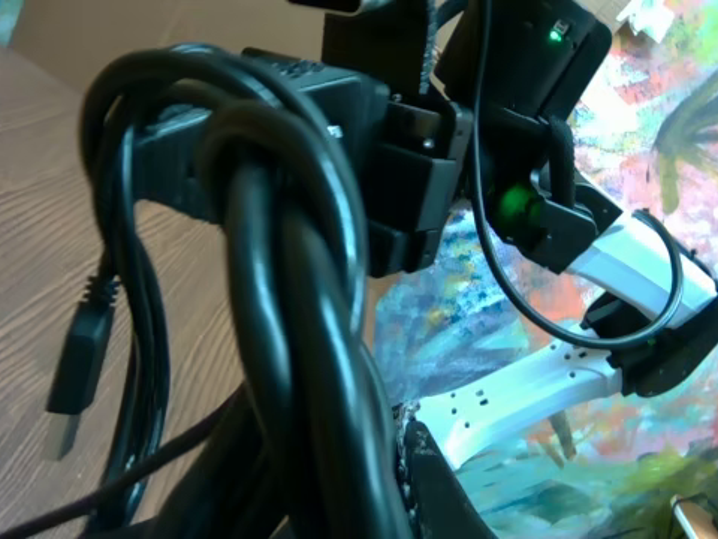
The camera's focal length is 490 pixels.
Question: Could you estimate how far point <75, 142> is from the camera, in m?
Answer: I'd say 0.781 m.

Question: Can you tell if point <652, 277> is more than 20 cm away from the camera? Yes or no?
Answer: yes

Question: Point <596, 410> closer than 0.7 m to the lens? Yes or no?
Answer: no

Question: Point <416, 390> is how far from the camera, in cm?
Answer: It's 114.8 cm away.

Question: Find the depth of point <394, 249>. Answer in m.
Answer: That's 0.177 m.

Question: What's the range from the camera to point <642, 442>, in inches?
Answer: It's about 46.1 in away.

